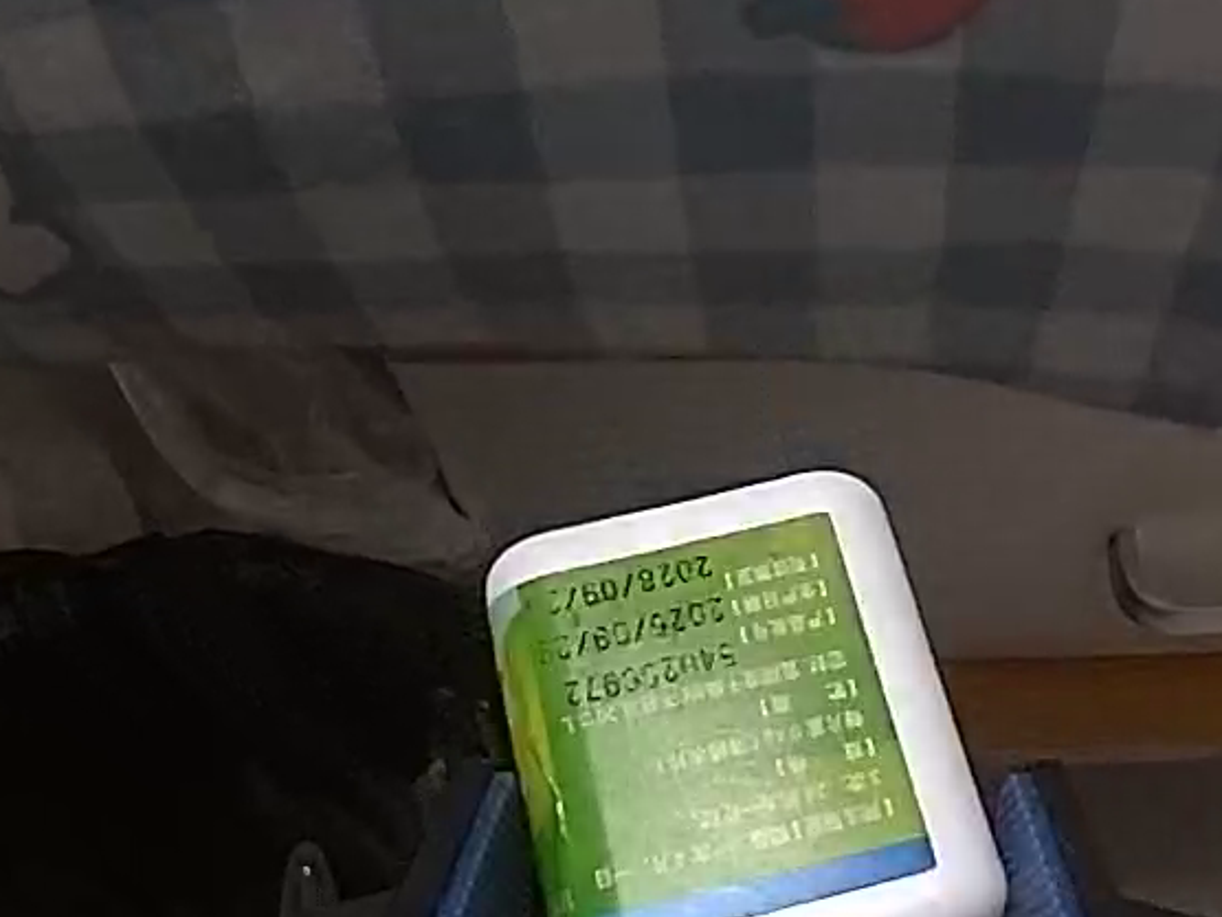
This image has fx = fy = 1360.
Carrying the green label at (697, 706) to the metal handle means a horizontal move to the right in the frame.
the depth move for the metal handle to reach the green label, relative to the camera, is closer
